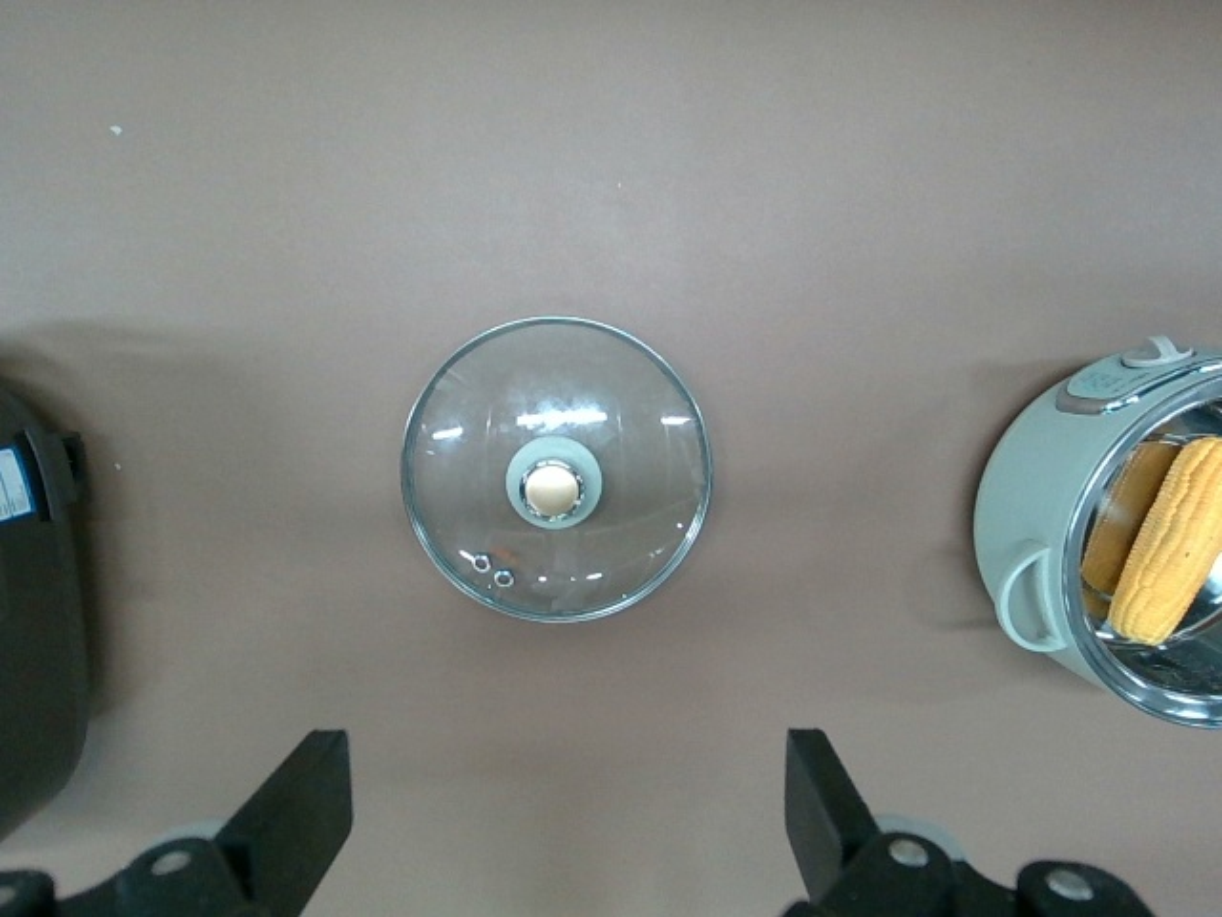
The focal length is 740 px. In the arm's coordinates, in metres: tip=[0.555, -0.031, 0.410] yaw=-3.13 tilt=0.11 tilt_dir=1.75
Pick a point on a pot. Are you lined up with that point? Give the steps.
Pot: pixel (1041, 526)
Where the gripper would land: (594, 443)
Offset right in the image ≈ 0.303 m
Offset up in the image ≈ -0.048 m
Image right, in the arm's axes = (cos(yaw), sin(yaw)) = (cos(-3.13), sin(-3.13)) = (-1.000, -0.012)
Image up, in the arm's axes = (-sin(yaw), cos(yaw)) = (0.012, -1.000)
Move = offset right × image right + offset up × image up = 0.303 × (-1.000, -0.012) + (-0.048) × (0.012, -1.000) = (-0.304, 0.044) m
New position = tip + move = (0.555, -0.031) + (-0.304, 0.044) = (0.251, 0.013) m
Distance to move = √((-0.304)² + 0.044²) = 0.307 m
Lined up (within 0.02 m)? 0.307 ≥ 0.02, so no
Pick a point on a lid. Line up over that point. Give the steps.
Lid: pixel (556, 472)
Where the gripper would land: (594, 443)
Offset right in the image ≈ -0.026 m
Offset up in the image ≈ -0.010 m
Image right, in the arm's axes = (cos(yaw), sin(yaw)) = (cos(-3.13), sin(-3.13)) = (-1.000, -0.012)
Image up, in the arm's axes = (-sin(yaw), cos(yaw)) = (0.012, -1.000)
Move = offset right × image right + offset up × image up = -0.026 × (-1.000, -0.012) + (-0.010) × (0.012, -1.000) = (0.026, 0.010) m
New position = tip + move = (0.555, -0.031) + (0.026, 0.010) = (0.581, -0.021) m
Distance to move = √(0.026² + 0.010²) = 0.028 m
Lined up to begin with (within 0.02 m)? 0.028 ≥ 0.02, so no
